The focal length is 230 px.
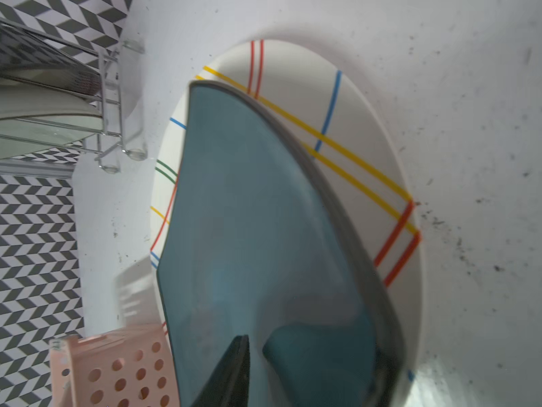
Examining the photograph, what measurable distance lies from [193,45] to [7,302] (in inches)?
27.35

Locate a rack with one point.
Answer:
[107,106]

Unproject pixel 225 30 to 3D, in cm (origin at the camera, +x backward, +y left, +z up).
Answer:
(-17.0, 3.4, 11.9)

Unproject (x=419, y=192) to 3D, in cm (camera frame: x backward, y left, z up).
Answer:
(-9.3, -6.0, 0.4)

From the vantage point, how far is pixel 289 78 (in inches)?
4.44

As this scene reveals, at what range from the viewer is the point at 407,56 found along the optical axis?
0.10 meters

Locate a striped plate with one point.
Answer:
(353, 123)

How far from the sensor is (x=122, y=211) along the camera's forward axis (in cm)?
34.0

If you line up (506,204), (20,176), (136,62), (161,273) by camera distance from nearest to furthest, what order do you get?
(506,204) → (161,273) → (136,62) → (20,176)

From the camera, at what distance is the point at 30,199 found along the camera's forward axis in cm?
56.8

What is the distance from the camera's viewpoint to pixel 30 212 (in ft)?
1.84

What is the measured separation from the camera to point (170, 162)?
17.7cm

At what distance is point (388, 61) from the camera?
99 millimetres

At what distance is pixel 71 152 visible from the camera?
585 millimetres

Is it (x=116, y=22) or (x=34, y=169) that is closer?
(x=116, y=22)

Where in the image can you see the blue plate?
(265, 229)

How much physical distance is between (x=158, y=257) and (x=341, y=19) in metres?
0.20

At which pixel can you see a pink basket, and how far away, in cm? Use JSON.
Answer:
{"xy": [113, 370], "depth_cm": 18.1}

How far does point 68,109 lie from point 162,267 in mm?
162

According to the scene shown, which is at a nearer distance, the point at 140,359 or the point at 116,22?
the point at 140,359

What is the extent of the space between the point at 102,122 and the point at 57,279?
55.0cm
